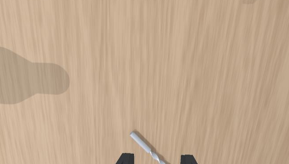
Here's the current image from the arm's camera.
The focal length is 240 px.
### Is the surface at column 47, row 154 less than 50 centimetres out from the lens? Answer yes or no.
Yes.

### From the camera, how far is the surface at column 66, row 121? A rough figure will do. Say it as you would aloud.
Twenty-seven centimetres.

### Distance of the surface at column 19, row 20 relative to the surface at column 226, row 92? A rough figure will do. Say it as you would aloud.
Twenty-one centimetres.

